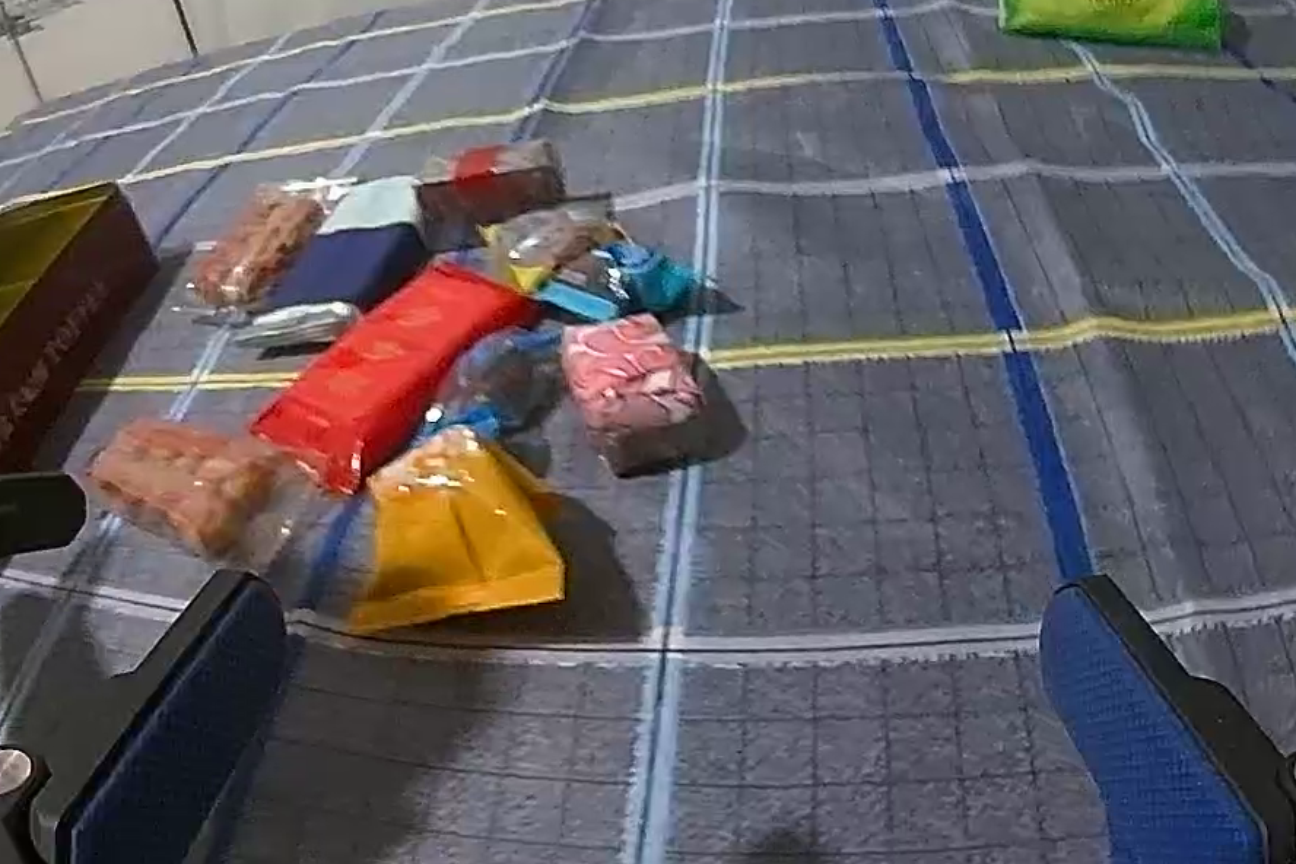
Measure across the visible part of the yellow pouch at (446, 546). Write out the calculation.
Physical size ≈ 4.5 cm
Opposite edges: (428, 440), (458, 614)
Apparent size = √((458 − 428)² + (614 − 440)²) = 177 px
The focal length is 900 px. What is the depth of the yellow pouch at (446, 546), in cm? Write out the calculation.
Distance from the camera = focal length × physical size / apparent size = 900 × 4.5 / 177 = 22.9 cm
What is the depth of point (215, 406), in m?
0.32
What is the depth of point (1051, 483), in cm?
22.9
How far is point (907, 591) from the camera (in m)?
0.21
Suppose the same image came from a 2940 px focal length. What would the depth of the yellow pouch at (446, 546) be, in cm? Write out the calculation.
Distance from the camera = focal length × physical size / apparent size = 2940 × 4.5 / 177 = 74.7 cm
